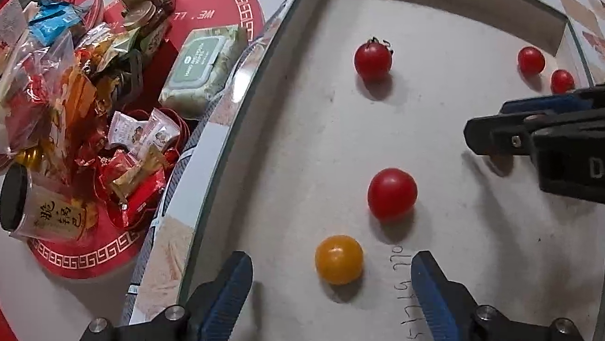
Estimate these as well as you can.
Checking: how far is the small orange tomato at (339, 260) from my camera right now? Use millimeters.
About 115 millimeters.
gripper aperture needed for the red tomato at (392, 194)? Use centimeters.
About 2.3 centimeters, judging by the image.
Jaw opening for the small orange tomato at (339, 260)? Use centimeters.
It's about 2.1 centimeters across.
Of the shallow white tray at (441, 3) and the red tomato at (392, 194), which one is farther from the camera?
The shallow white tray, I'd say.
